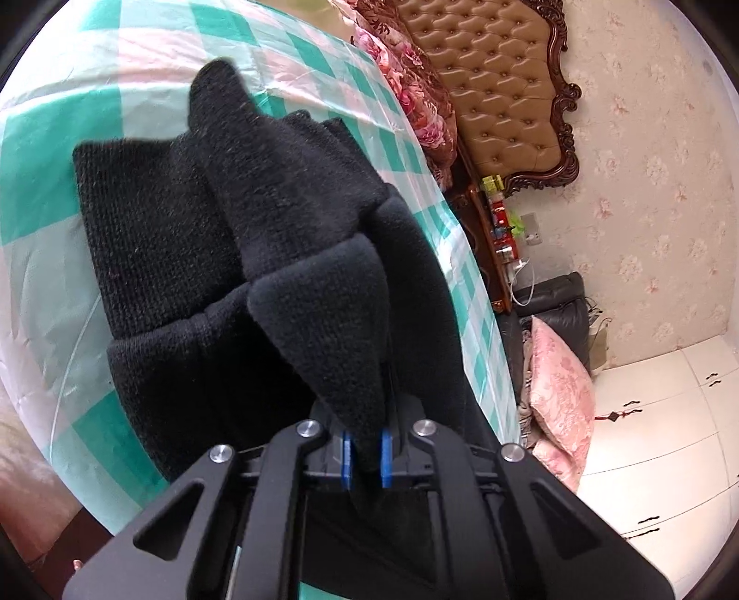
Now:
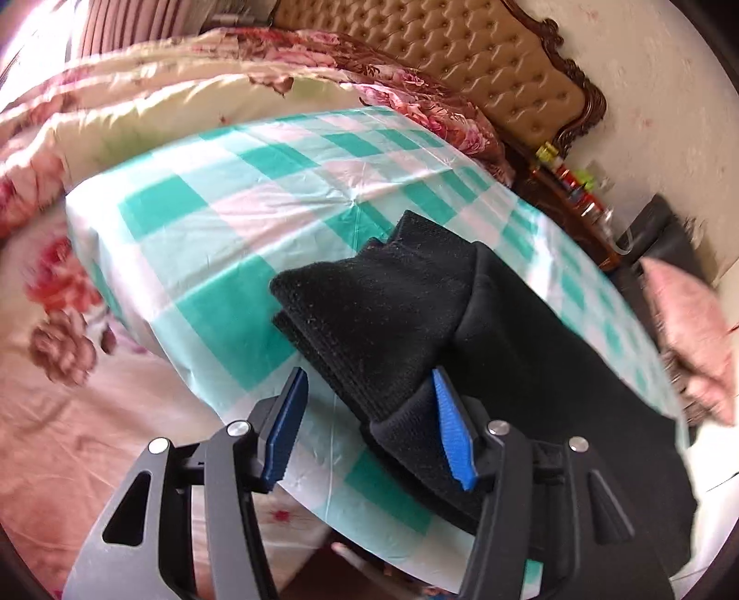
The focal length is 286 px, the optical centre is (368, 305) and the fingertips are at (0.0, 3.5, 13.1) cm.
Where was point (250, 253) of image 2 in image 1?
[112, 83]
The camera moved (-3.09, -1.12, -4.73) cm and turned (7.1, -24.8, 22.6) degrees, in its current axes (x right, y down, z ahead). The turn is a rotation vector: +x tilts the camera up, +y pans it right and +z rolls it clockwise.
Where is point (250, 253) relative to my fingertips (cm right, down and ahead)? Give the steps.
In image 1: (112, 83)
Lens distortion: too large to triangulate
Estimated depth ≈ 15.2 cm
Right of the camera ≈ -6.8 cm
Down from the camera ≈ -3.0 cm
Offset = (right, down, depth) - fingertips = (-6.8, -3.0, 15.2) - (0.0, 3.5, 13.1) = (-6.8, -6.5, 2.1) cm
Between the fingers? no
